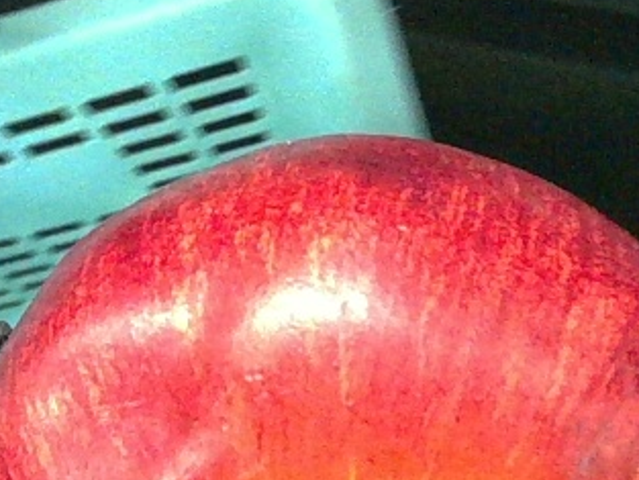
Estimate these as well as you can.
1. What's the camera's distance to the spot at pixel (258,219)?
6.6 centimetres
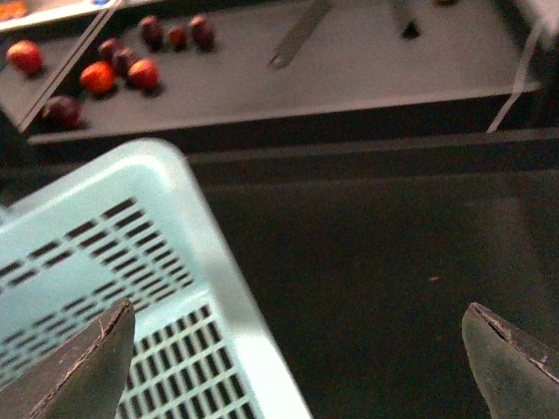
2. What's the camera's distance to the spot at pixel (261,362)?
17.7 centimetres
